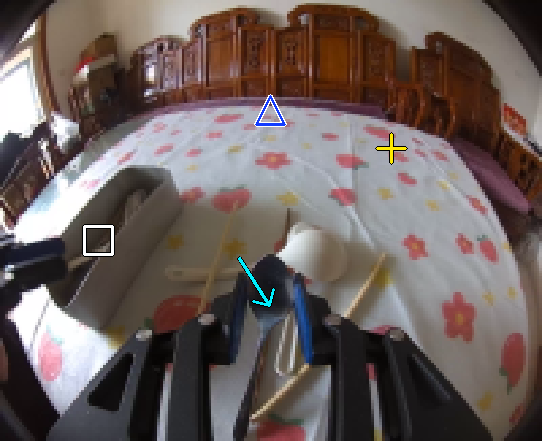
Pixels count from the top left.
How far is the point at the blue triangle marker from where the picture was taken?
517 millimetres.
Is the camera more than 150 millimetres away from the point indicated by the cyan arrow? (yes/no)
No.
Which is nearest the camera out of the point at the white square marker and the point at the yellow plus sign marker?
The point at the white square marker.
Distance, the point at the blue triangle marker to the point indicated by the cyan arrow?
550 millimetres.
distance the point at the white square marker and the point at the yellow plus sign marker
540 millimetres.
